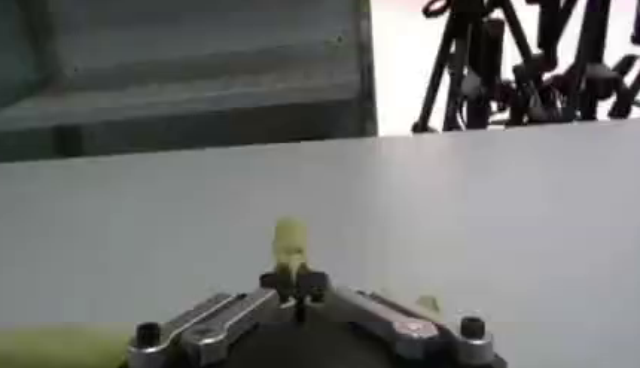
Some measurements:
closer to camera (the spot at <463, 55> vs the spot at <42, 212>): the spot at <42, 212>
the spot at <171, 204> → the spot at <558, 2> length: 0.94 m
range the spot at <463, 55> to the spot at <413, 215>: 0.77 m
